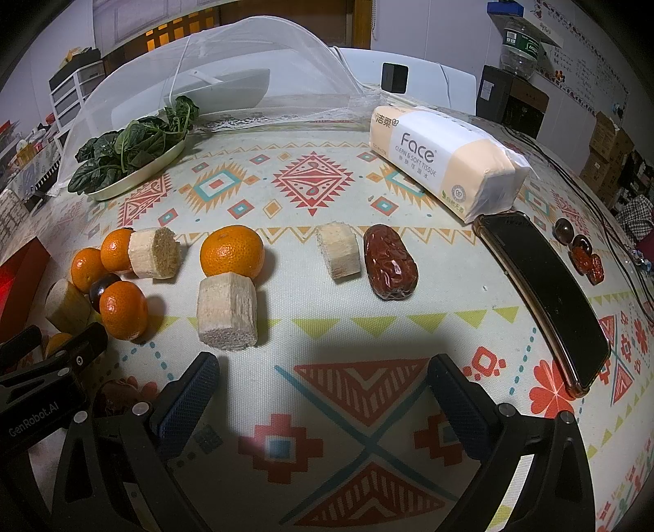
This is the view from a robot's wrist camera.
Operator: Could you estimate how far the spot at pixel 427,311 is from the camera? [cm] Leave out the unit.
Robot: 13.2
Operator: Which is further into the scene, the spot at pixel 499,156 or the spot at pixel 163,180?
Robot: spot at pixel 163,180
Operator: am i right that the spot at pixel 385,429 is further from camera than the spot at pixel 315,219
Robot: no
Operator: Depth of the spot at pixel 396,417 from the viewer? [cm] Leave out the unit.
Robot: 9.9
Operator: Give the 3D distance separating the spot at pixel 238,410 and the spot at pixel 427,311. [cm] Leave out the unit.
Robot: 11.2
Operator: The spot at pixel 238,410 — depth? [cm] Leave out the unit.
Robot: 10.1
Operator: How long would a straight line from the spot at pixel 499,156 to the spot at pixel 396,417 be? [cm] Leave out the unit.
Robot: 19.3
